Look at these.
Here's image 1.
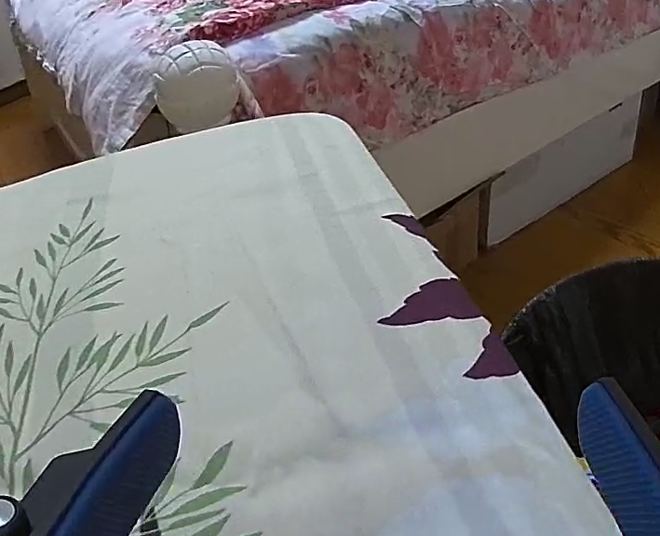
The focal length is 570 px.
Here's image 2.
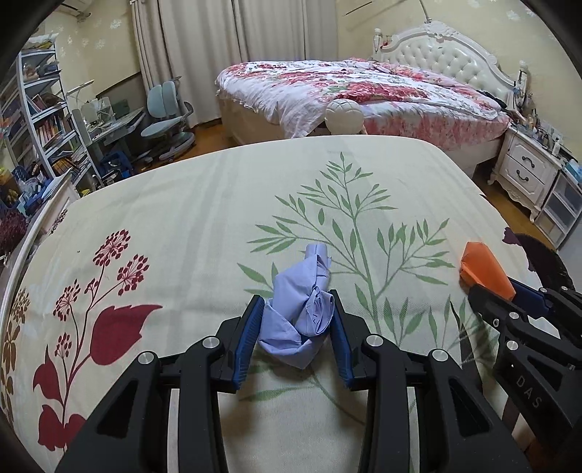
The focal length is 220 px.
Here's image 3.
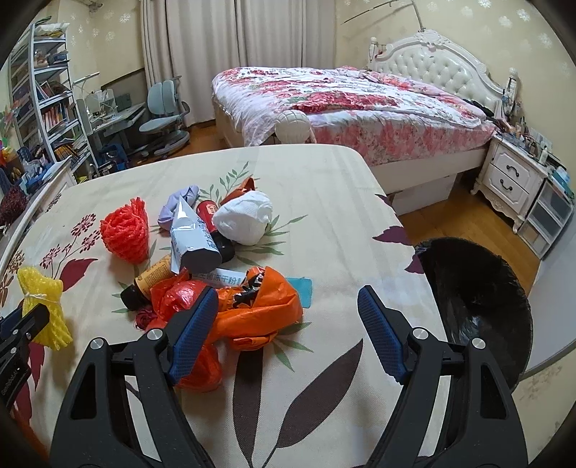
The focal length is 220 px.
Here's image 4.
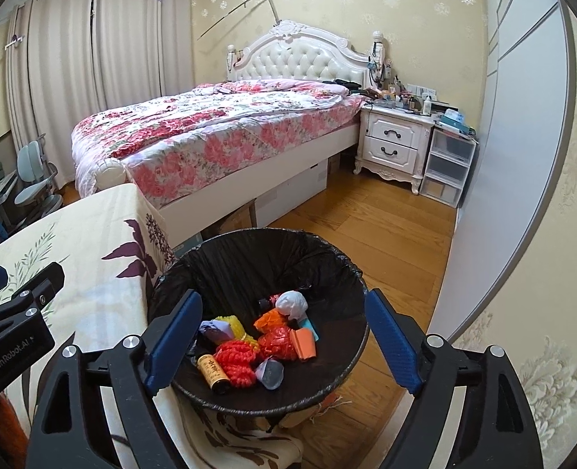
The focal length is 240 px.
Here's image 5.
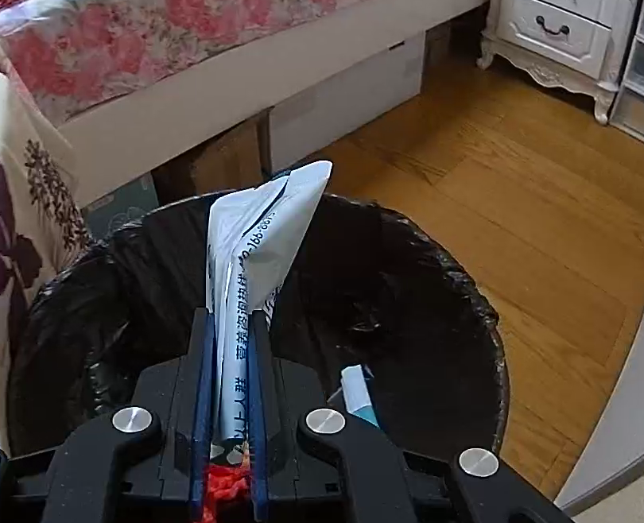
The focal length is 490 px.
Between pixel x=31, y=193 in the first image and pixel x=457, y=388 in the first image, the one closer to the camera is pixel x=457, y=388 in the first image.
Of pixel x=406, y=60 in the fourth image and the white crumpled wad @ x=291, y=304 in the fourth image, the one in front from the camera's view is the white crumpled wad @ x=291, y=304 in the fourth image.
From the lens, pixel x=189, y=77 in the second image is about 1768 mm away.
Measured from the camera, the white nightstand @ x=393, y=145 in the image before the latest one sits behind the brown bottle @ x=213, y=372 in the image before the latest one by 1271 mm.
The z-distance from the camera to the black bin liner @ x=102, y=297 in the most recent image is 291 mm.
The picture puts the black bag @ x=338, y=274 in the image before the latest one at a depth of 325 mm.
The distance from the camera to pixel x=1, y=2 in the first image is 2181 mm.
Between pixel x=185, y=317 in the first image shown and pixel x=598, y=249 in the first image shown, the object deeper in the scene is pixel x=598, y=249 in the first image shown.
